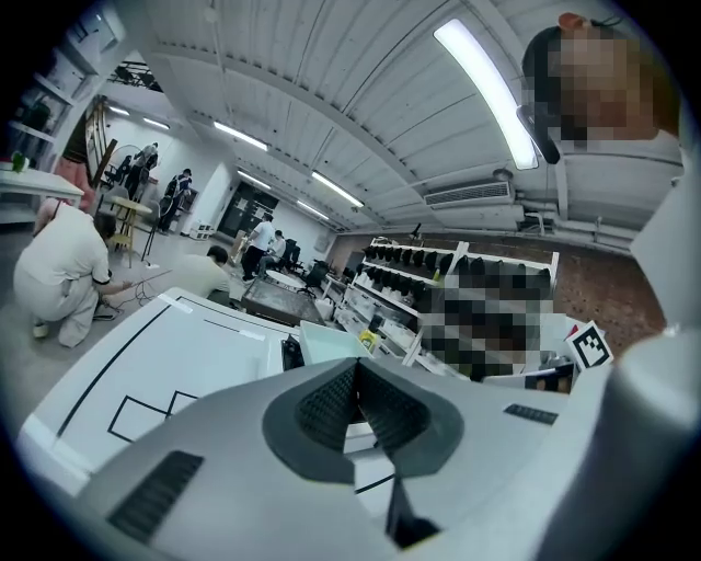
* **the surface at <409, 210> distance from viewpoint:** 3.32 meters
* **depth reading for the surface at <345, 191>:** 3.12 meters
* **range the surface at <386, 293> to the surface at <225, 202>:** 5.77 meters
